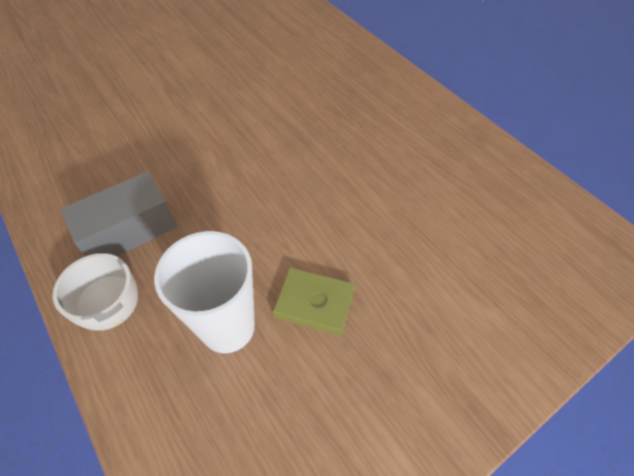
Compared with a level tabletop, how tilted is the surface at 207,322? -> about 84°
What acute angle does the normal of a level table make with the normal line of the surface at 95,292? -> about 0°
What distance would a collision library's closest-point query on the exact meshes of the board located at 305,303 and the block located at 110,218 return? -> about 5.4 inches
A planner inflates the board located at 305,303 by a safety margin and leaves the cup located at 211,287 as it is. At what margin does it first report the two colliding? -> about 0.7 inches
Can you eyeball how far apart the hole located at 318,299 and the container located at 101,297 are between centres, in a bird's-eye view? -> about 8.2 inches
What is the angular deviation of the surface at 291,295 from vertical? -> about 90°
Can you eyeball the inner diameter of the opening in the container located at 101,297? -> about 2.4 inches
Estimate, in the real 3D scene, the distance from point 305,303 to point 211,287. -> about 3.5 inches
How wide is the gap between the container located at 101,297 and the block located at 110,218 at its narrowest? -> about 0.5 inches
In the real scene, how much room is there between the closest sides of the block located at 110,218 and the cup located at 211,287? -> about 4.1 inches
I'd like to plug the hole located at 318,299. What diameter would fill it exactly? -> about 0.7 inches
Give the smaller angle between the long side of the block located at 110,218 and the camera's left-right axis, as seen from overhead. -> about 33°
